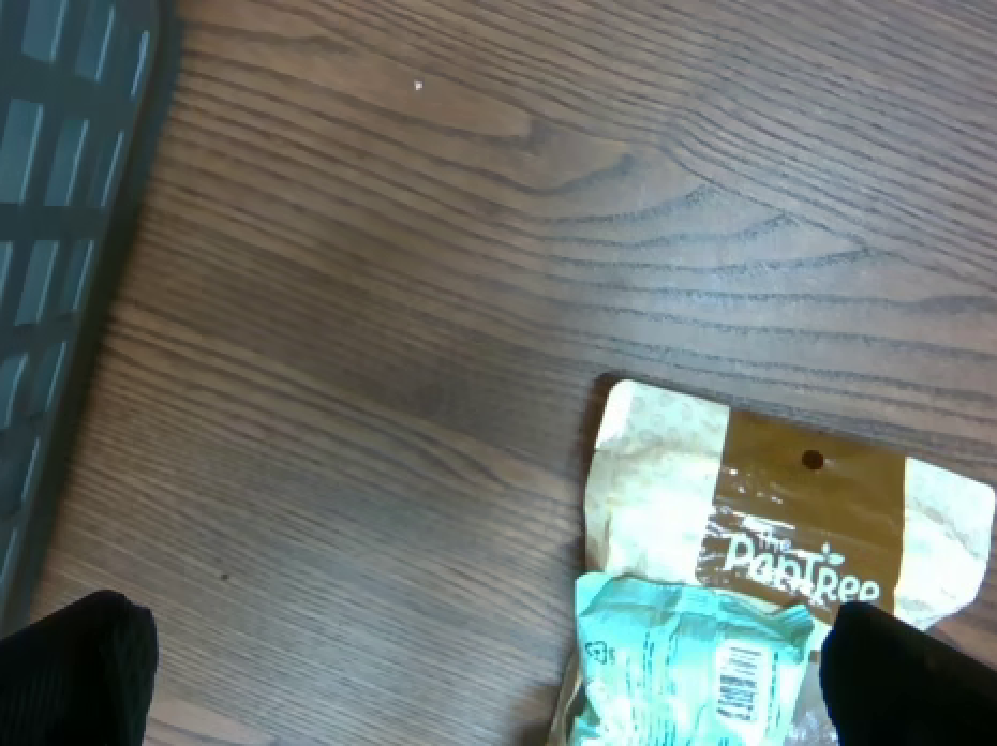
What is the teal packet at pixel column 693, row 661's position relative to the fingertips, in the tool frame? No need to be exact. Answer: right 7 cm / down 12 cm / forward 10 cm
